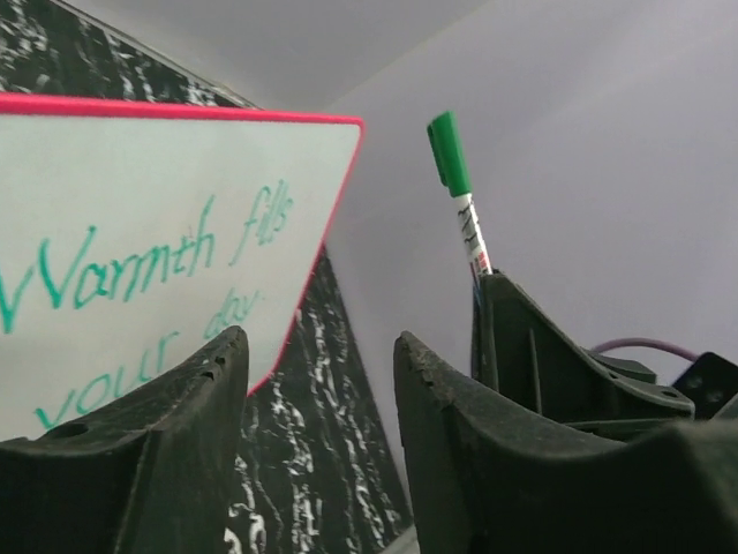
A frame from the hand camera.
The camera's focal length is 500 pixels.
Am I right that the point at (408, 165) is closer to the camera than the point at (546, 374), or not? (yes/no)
No.
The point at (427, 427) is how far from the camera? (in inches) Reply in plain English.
3.7 in, roughly.
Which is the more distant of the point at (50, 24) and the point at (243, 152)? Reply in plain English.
The point at (50, 24) sits farther back.
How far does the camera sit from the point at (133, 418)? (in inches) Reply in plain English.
The depth is 3.1 in.
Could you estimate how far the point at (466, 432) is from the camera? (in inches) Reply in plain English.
I'd estimate 3.0 in.
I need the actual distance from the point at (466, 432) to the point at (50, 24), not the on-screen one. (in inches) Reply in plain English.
Looks like 25.1 in.
